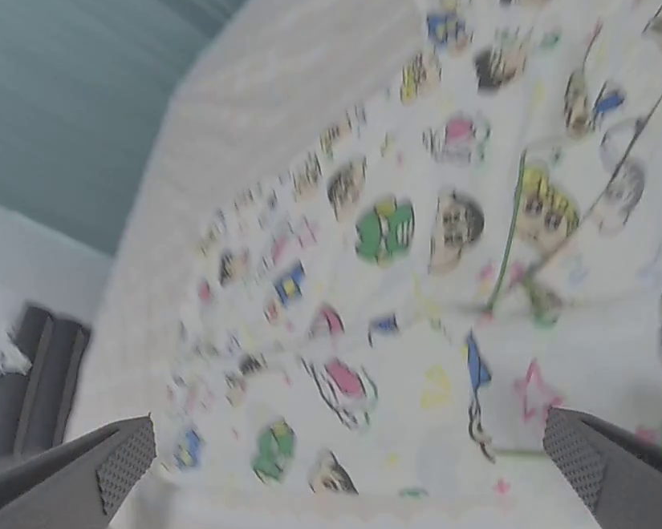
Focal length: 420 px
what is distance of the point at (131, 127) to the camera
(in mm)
1693 millimeters

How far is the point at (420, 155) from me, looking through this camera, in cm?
30 centimeters

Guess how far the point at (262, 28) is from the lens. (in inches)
33 inches

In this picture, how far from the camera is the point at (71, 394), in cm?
182 centimeters

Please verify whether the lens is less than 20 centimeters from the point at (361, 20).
No

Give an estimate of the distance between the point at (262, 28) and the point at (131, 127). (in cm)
114 centimeters

